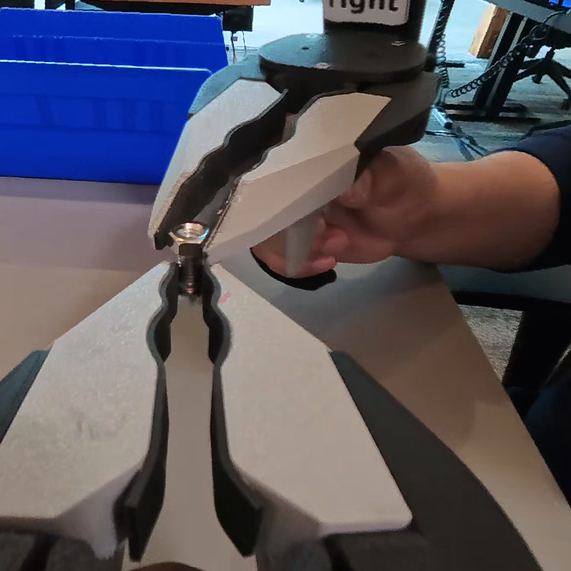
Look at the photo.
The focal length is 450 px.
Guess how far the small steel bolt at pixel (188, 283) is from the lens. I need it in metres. It's about 0.134 m away.
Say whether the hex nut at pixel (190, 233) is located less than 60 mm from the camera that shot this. No
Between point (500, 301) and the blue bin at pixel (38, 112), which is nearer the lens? Closer: the blue bin at pixel (38, 112)
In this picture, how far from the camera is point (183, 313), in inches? It's about 11.1 in away.
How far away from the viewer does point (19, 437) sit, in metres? It's about 0.067 m away.
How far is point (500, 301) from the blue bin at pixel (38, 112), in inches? Around 17.2 in.
